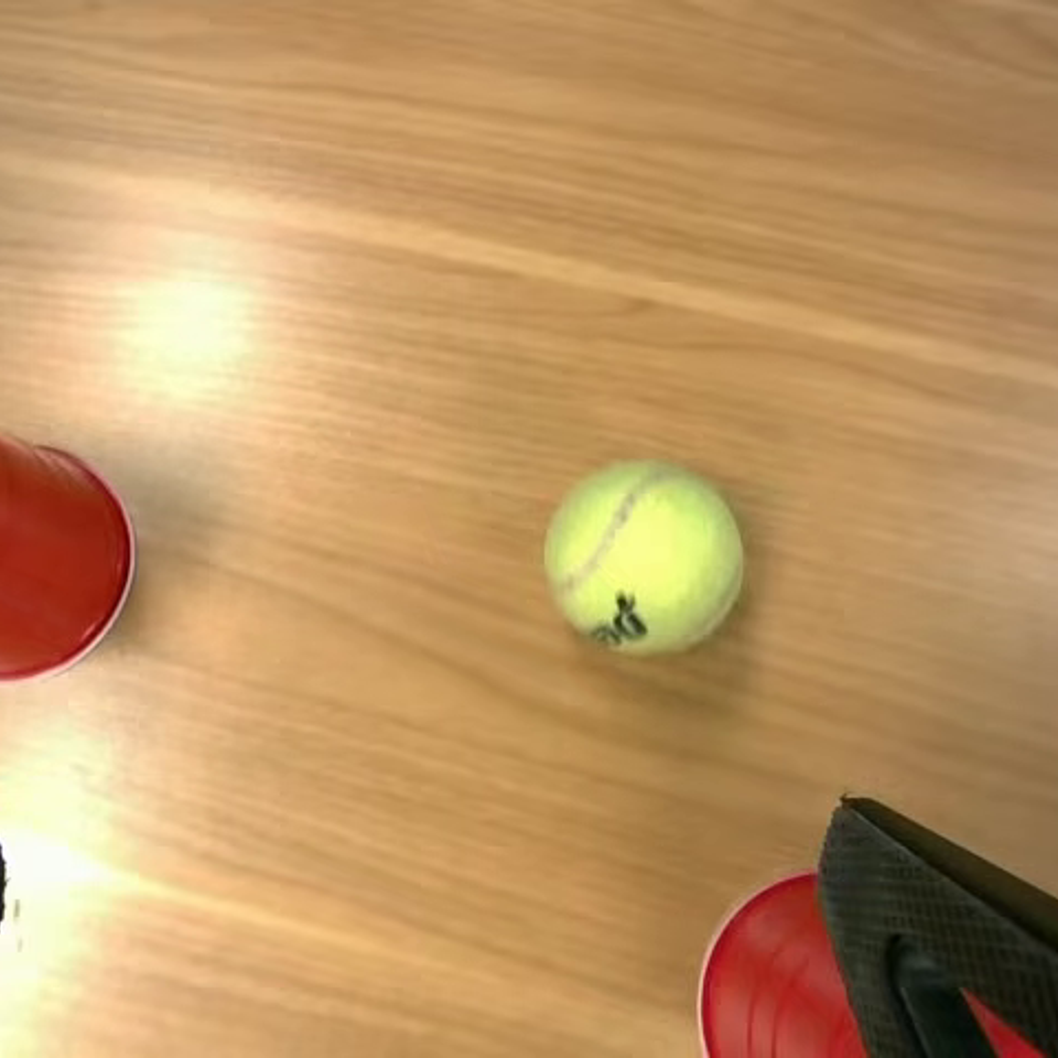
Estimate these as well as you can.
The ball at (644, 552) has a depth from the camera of 261 mm.
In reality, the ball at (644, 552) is 61 mm wide.
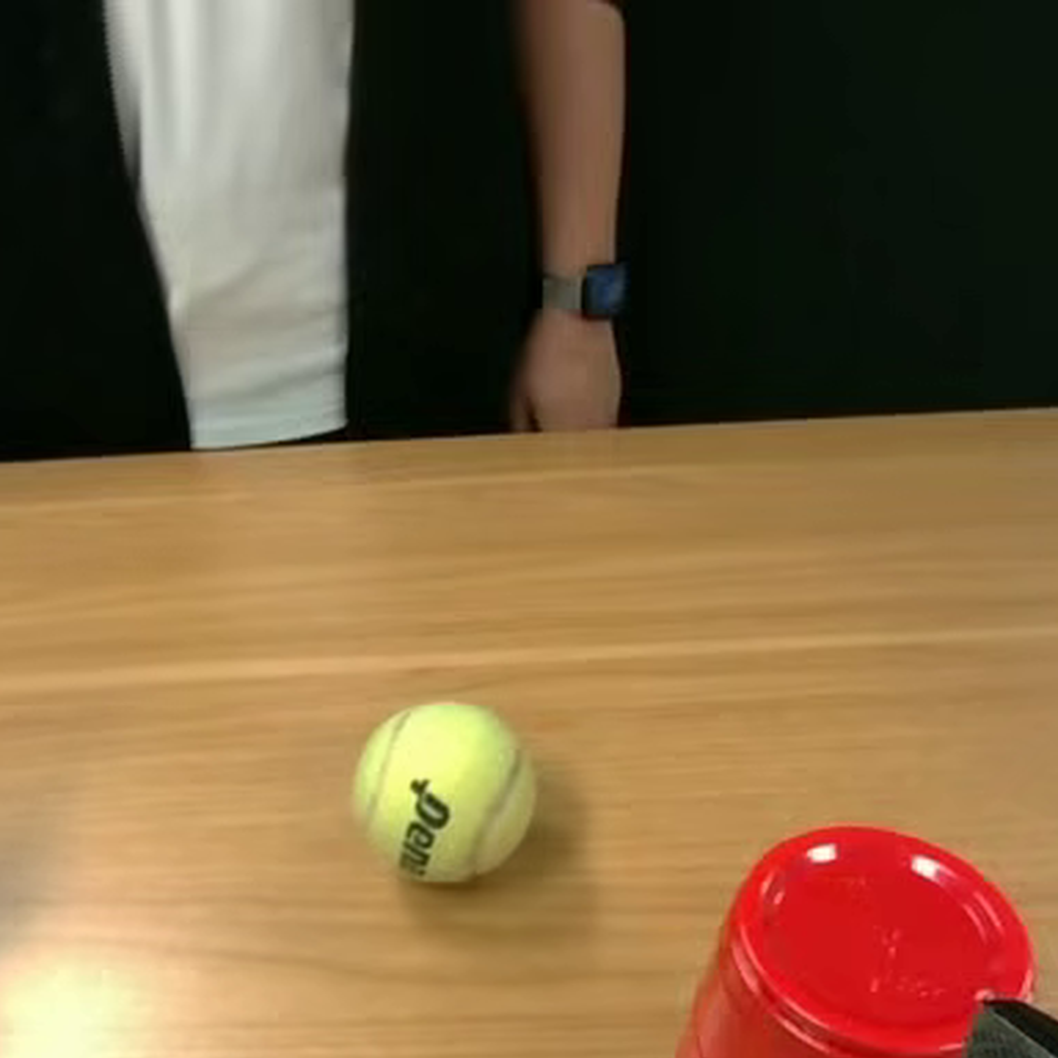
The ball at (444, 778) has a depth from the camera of 357 mm.
